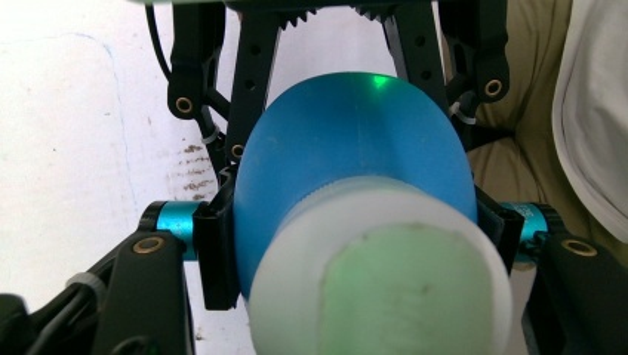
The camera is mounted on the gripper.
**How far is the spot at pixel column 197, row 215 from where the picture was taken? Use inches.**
The spot at pixel column 197, row 215 sits about 3.2 in away.

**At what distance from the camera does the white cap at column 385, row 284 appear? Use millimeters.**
About 54 mm.

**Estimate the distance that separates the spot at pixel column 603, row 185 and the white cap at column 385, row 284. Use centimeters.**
That's roughly 42.7 cm.

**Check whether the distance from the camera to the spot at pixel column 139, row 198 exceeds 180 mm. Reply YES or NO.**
YES.

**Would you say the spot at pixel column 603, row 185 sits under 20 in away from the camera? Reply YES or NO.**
YES.

